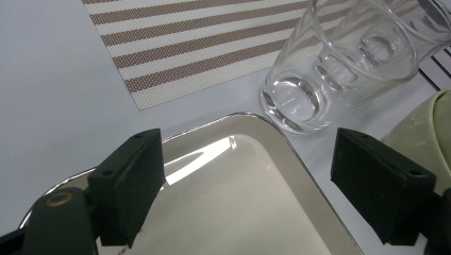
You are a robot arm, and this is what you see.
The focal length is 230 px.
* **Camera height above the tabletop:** 15.0 cm
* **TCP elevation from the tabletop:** 5.4 cm
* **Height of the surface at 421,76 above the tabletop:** 0.0 cm
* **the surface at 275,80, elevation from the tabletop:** 1.6 cm
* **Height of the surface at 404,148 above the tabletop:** 3.9 cm
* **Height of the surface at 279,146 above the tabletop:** 1.7 cm
